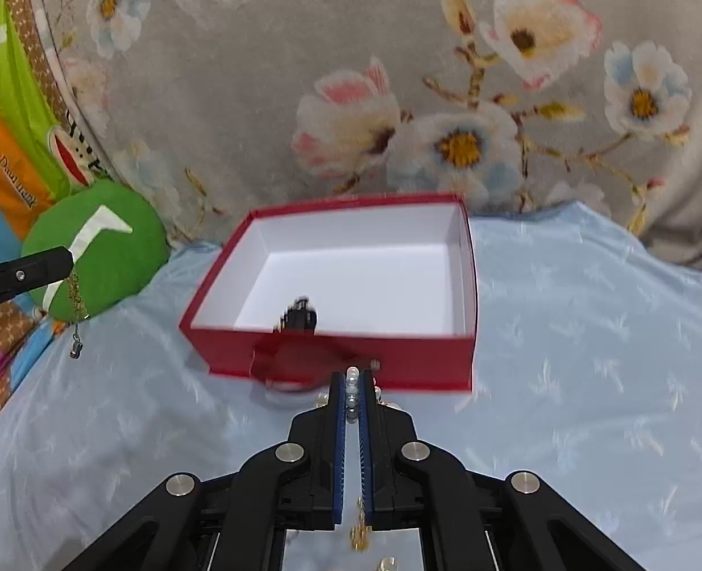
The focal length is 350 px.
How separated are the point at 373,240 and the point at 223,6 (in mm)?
434

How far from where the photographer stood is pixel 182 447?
0.336 meters

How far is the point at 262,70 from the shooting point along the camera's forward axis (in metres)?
0.436

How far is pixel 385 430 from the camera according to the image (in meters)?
0.087

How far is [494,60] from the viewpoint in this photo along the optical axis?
37.0cm

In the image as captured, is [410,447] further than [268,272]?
No

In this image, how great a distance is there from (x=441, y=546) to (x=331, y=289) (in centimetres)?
45.8

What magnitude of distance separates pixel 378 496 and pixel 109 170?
869 millimetres

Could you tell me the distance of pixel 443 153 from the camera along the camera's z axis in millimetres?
497

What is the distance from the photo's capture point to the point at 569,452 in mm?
260

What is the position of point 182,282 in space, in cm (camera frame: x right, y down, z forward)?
(-32.1, -0.8, 61.9)

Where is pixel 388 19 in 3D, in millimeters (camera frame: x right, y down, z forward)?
(48, -345, 359)

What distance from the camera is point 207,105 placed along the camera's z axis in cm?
49.2

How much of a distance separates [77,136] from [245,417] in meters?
0.715

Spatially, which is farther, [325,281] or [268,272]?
[268,272]

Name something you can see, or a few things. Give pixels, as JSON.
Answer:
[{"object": "pearl strand", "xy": [351, 389]}]

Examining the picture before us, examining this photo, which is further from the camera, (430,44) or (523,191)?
(523,191)

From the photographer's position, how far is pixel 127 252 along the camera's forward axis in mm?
648
